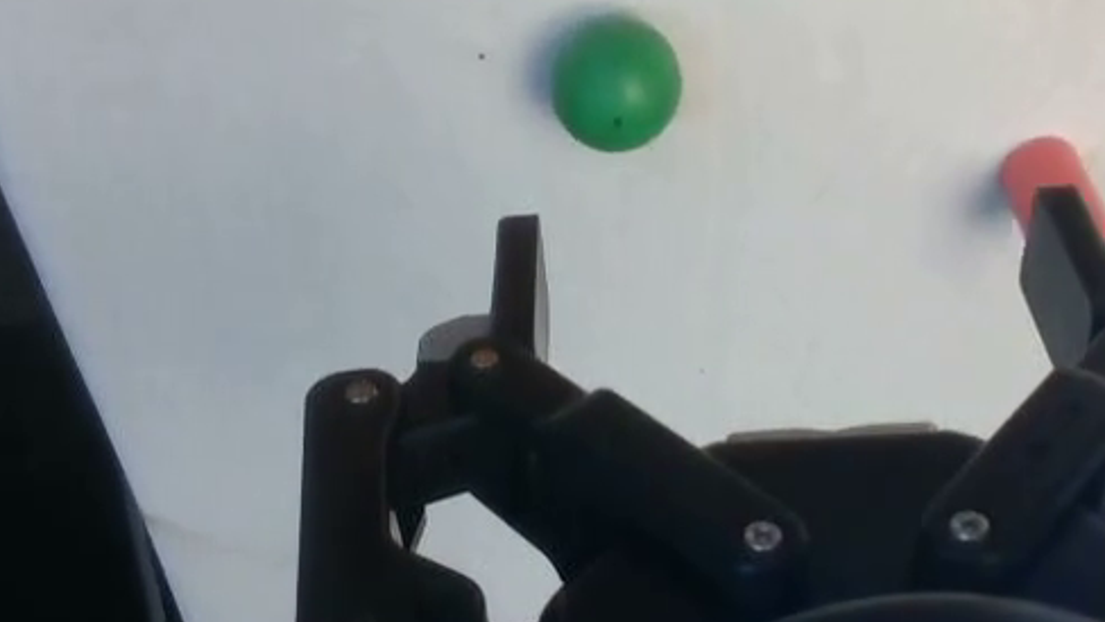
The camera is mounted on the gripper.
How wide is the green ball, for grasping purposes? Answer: ~4.2 cm
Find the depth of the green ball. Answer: ~44.3 cm
